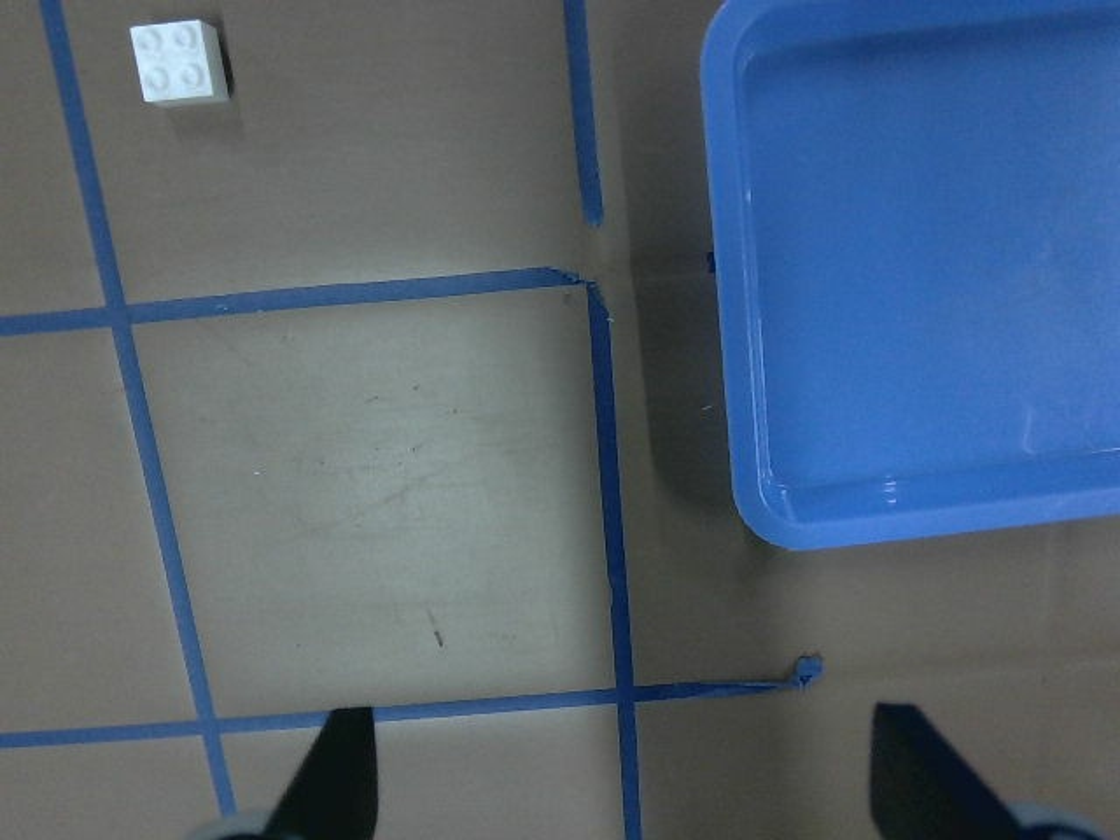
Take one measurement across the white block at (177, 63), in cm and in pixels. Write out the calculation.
Physical size ≈ 3.6 cm
Opposite edges: (138, 70), (221, 56)
Size in pixels = √((221 − 138)² + (70 − 56)²) = 84 px
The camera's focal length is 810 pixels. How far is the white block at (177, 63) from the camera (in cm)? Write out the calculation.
Depth = focal length × physical size / size in pixels = 810 × 3.6 / 84 = 34.7 cm
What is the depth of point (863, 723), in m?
0.472
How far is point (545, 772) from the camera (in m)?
0.480
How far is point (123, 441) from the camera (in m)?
0.427
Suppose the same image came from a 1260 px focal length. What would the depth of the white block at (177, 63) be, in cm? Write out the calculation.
Depth = focal length × physical size / size in pixels = 1260 × 3.6 / 84 = 54.0 cm
